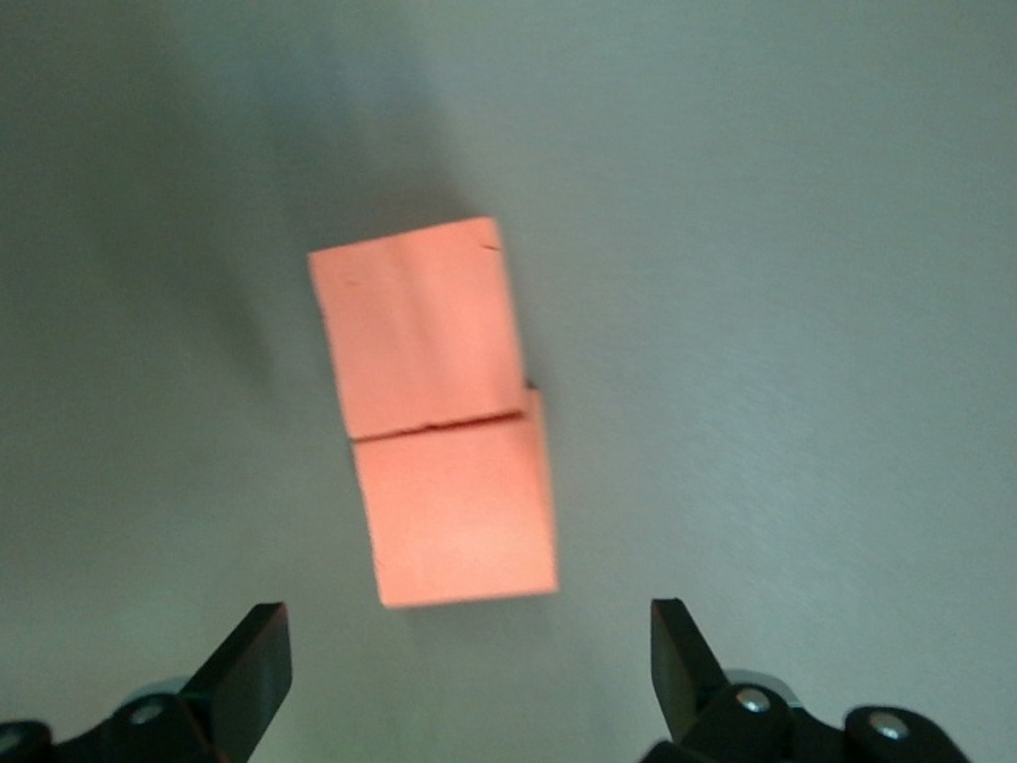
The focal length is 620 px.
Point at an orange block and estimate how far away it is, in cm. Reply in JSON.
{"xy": [415, 302], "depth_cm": 19.2}
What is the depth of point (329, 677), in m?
0.283
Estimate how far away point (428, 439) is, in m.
0.199
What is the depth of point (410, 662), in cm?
27.9
